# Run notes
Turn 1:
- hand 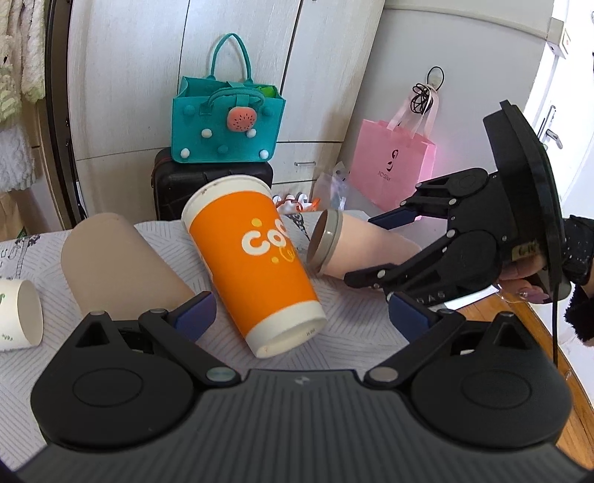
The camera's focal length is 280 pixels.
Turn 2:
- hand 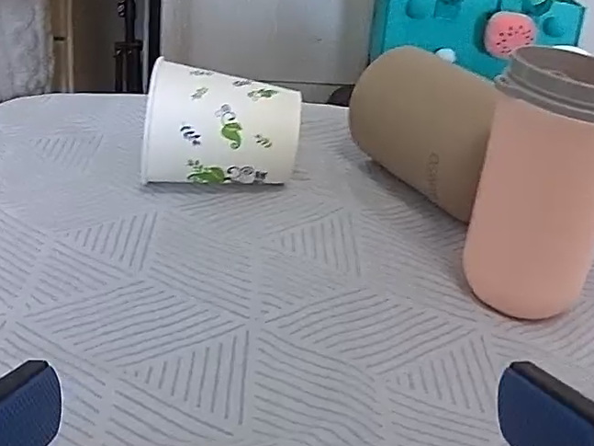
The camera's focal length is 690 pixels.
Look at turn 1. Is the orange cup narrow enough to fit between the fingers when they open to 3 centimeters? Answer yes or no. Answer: No.
